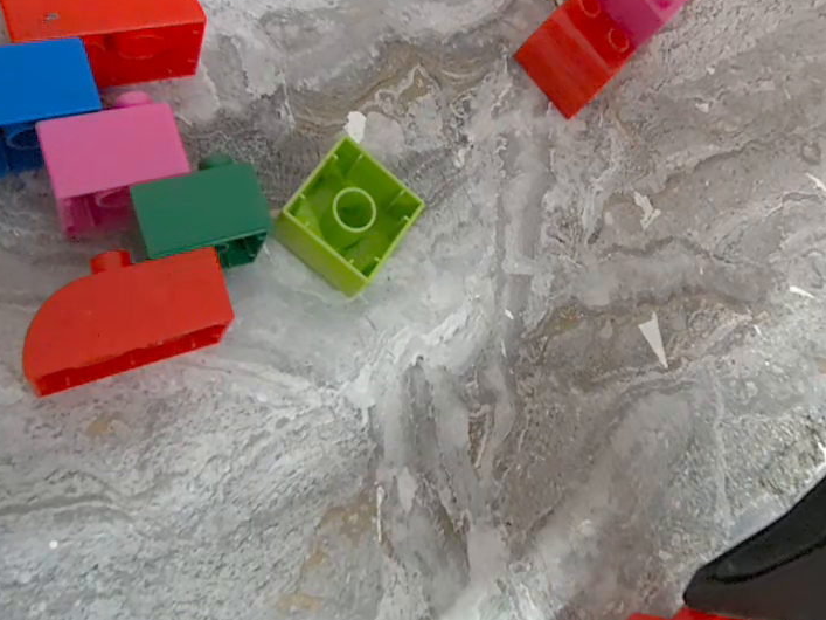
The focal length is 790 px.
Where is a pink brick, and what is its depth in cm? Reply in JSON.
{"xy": [115, 149], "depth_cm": 19.9}
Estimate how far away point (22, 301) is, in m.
0.208
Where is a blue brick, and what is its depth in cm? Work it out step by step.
Position in the image: (13, 85)
Edge pixels: (10, 45), (42, 164)
Size in the image = √((42 − 10)² + (164 − 45)²) = 123 px
Physical size ≈ 3.0 cm
Depth = focal length × physical size / size in the image = 790 × 3.0 / 123 = 19.3 cm
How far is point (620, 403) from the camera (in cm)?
28.3
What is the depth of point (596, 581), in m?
0.261
